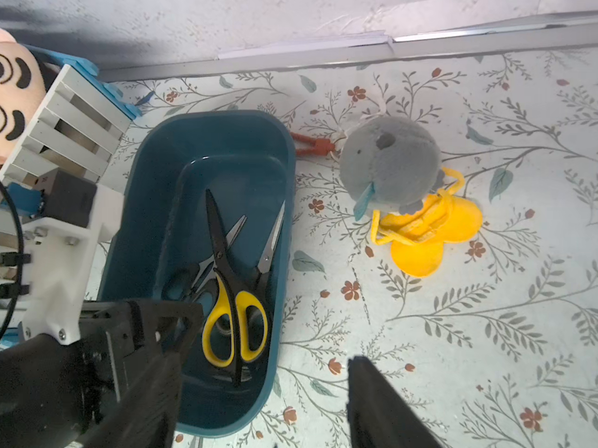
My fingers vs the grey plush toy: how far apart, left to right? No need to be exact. Right by 9 centimeters
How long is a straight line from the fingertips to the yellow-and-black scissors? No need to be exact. 19 centimeters
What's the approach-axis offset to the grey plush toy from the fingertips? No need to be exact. 16 centimeters
